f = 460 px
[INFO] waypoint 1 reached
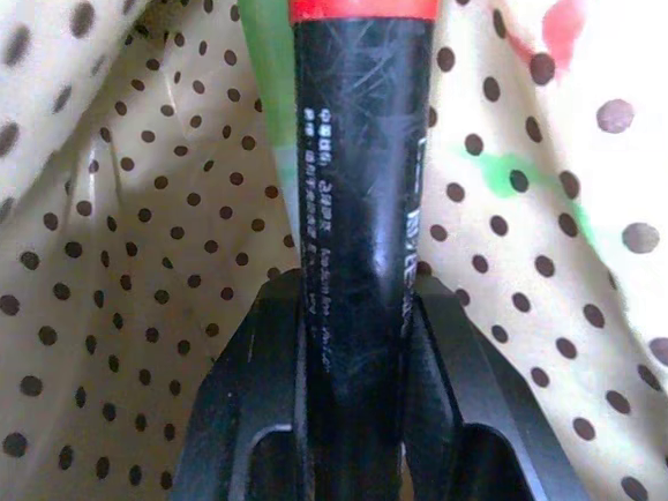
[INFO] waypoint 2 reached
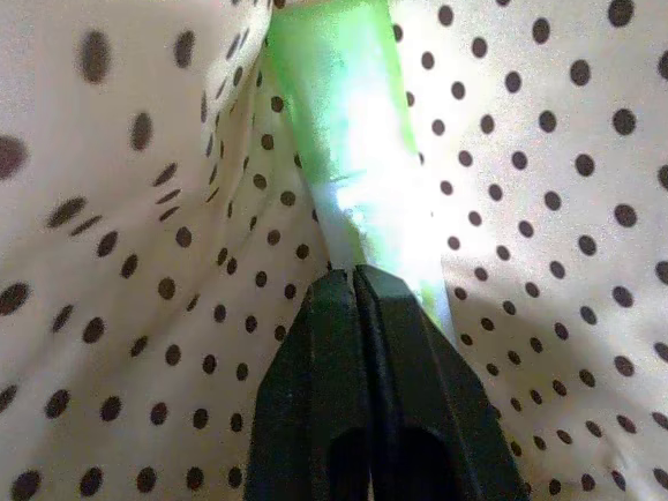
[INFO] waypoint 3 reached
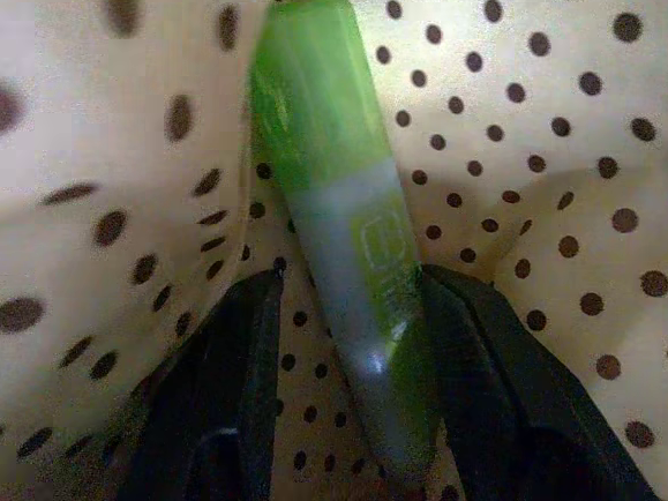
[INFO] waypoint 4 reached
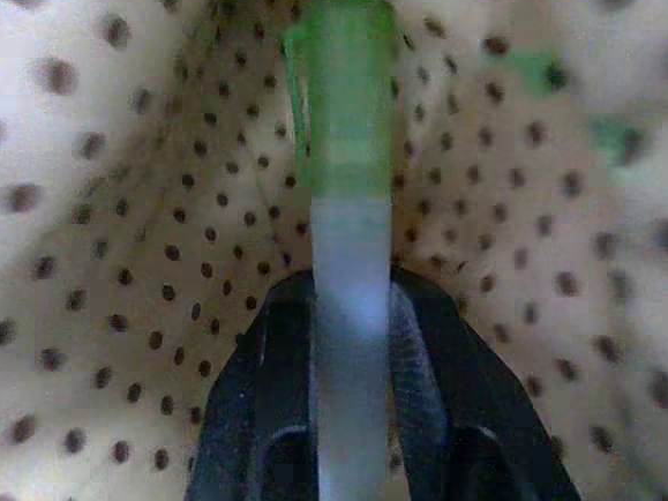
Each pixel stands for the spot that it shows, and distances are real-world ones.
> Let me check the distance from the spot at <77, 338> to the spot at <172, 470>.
0.03 m.
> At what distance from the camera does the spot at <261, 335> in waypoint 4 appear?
0.07 m.
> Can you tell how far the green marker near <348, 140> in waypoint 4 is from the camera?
0.08 m.
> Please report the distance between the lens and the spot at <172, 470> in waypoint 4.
0.09 m.
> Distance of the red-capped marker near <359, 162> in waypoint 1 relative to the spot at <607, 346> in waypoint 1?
0.06 m.
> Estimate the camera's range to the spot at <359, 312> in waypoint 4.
0.09 m.
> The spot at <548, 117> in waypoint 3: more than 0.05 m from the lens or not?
Yep.
